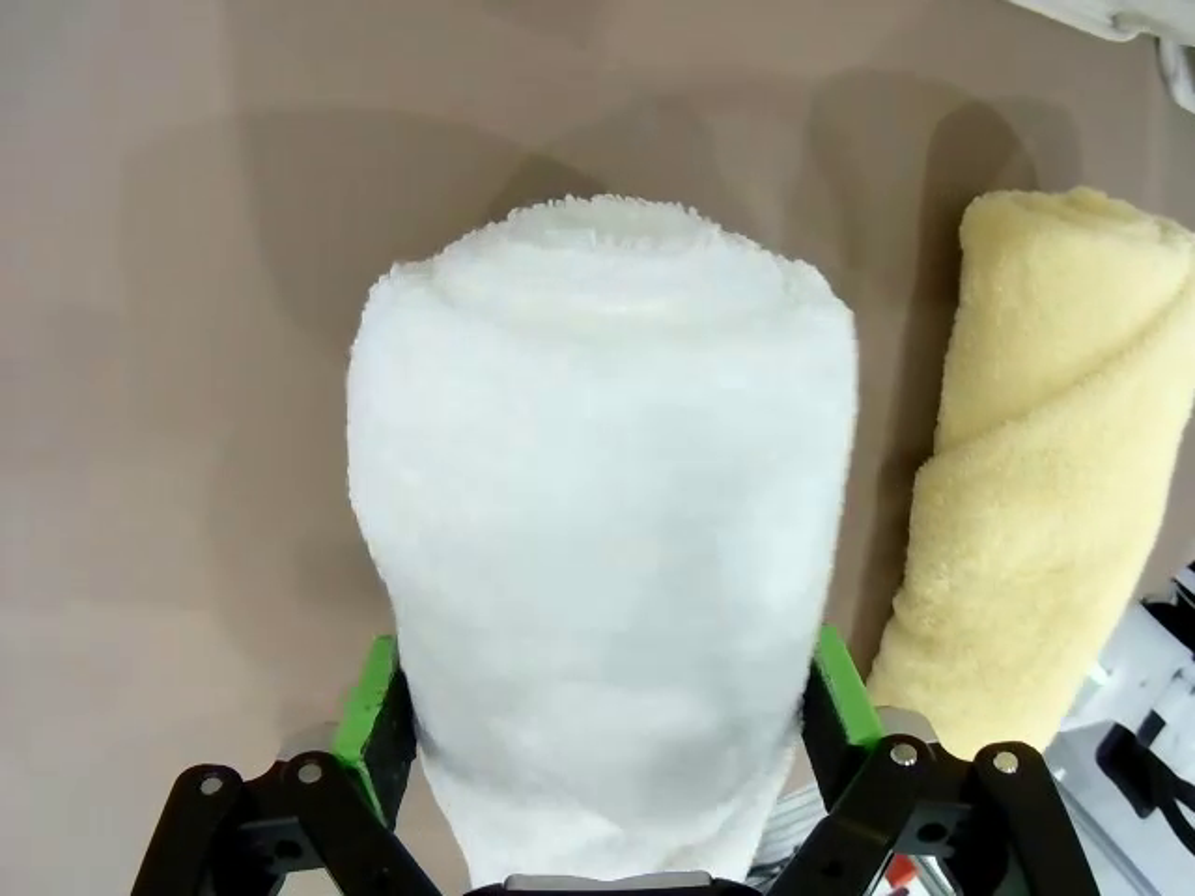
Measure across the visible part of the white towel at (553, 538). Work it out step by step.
Real size ≈ 7.0 cm
Edges: (367, 541), (838, 535)
Size in the image = √((838 − 367)² + (541 − 535)²) = 471 px
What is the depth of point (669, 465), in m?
0.080
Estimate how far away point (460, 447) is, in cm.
8.2
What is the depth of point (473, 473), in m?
0.082
